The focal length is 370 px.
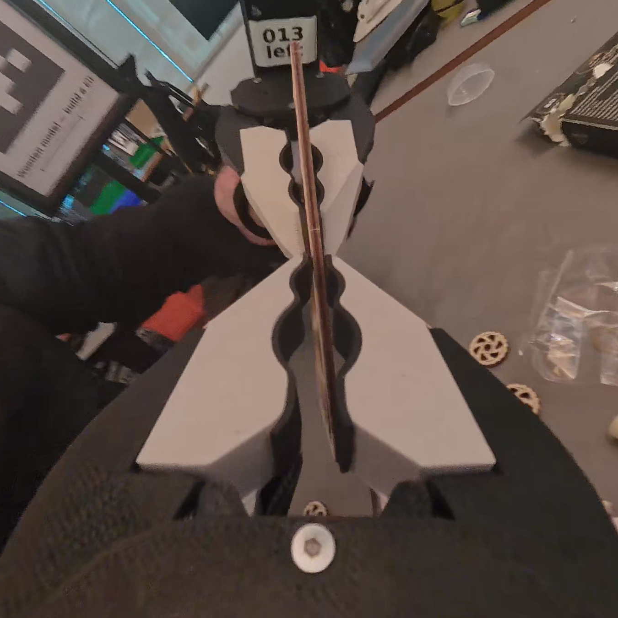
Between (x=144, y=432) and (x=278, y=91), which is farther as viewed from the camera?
(x=278, y=91)

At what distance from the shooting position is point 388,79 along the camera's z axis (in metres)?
0.523

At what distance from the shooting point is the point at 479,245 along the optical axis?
25.9 cm

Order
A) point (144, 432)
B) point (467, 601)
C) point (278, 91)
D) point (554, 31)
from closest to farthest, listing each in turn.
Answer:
1. point (467, 601)
2. point (144, 432)
3. point (278, 91)
4. point (554, 31)

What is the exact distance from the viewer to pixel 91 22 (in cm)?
387.2

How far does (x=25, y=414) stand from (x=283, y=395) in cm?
27.3

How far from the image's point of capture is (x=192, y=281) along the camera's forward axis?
16.54 inches

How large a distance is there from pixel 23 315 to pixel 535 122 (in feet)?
1.500

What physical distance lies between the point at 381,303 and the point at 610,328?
146 mm

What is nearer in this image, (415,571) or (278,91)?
(415,571)

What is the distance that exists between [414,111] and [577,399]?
376mm

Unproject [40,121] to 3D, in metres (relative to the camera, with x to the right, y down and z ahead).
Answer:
(-0.393, -0.278, 0.541)

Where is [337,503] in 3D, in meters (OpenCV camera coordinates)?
(0.019, 0.121, 0.236)

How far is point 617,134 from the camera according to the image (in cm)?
20.2

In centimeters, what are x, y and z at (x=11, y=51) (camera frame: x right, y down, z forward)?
(-40.5, -35.4, 50.1)

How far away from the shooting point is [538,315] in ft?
0.667

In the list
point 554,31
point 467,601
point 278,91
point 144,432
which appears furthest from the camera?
point 554,31

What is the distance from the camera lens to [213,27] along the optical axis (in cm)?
317.1

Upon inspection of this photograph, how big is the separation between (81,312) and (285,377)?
0.399 metres

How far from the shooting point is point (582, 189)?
0.222 m

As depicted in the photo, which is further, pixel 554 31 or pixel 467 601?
pixel 554 31

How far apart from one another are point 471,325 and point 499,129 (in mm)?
188

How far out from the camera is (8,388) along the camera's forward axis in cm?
26.7
